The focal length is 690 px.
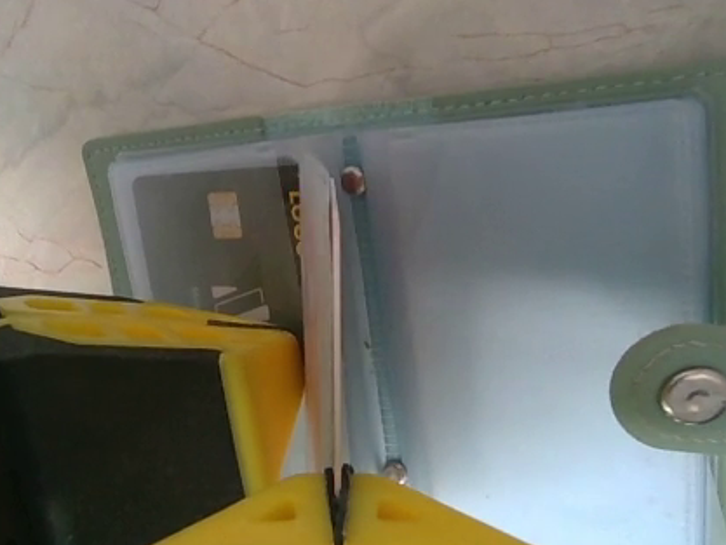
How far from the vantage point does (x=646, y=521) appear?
146 mm

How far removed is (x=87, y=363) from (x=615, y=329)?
9.7cm

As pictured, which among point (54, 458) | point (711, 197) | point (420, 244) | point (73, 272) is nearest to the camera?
point (54, 458)

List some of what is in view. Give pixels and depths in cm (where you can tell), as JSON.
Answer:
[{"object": "dark grey card", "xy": [223, 228], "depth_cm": 17.2}, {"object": "sage-green card holder", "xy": [563, 342], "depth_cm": 14.1}, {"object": "thin clear sleeve leaf", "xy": [322, 326]}]

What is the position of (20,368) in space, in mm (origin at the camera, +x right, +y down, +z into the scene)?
(-50, 14, 96)

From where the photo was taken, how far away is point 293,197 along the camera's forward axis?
158 mm

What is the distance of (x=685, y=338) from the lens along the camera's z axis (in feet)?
0.36

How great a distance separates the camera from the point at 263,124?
0.519 ft

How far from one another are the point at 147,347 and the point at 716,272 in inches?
3.94

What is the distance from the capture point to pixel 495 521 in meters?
0.16

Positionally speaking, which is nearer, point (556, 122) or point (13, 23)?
point (556, 122)

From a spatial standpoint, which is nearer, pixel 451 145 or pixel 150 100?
pixel 451 145

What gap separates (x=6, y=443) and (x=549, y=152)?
106mm

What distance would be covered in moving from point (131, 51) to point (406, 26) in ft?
0.25

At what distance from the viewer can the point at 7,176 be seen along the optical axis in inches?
8.04

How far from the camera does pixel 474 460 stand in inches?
6.29

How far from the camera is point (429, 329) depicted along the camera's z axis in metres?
0.15

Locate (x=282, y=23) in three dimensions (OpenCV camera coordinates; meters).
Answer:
(-0.018, -0.055, 0.149)
